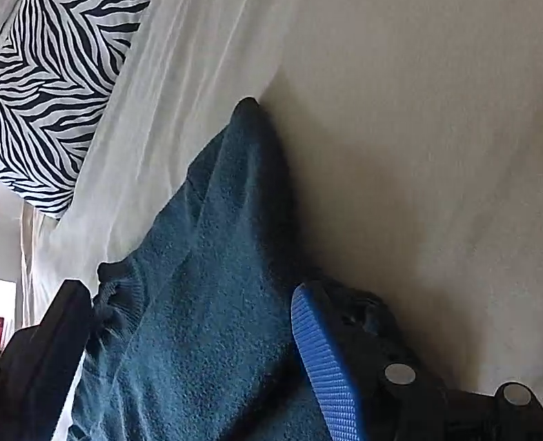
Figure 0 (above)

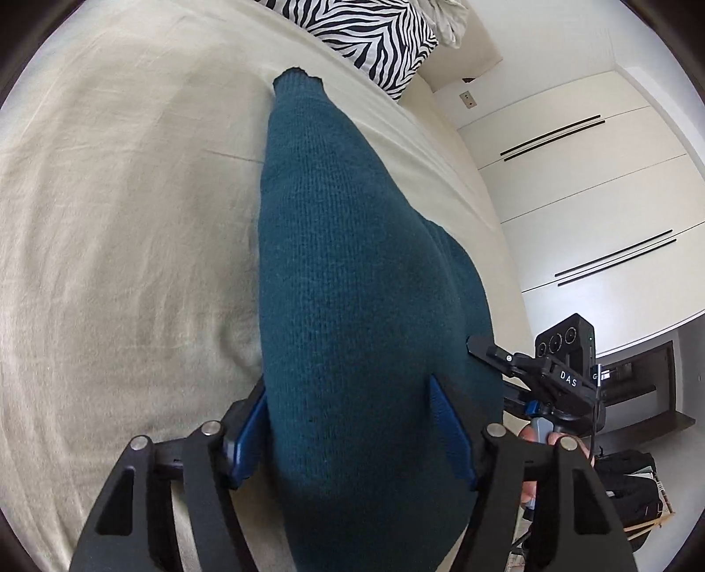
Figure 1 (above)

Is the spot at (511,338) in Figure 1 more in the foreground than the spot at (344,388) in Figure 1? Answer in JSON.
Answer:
{"result": false}
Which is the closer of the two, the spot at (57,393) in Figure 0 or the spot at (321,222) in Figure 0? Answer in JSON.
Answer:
{"result": "spot at (57,393) in Figure 0"}
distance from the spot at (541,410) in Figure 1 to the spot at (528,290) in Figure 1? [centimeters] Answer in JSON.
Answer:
{"result_cm": 161.0}
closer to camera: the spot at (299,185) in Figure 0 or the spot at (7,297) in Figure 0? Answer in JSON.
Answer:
{"result": "spot at (299,185) in Figure 0"}
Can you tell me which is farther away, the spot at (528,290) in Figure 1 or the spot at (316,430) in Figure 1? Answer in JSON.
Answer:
{"result": "spot at (528,290) in Figure 1"}
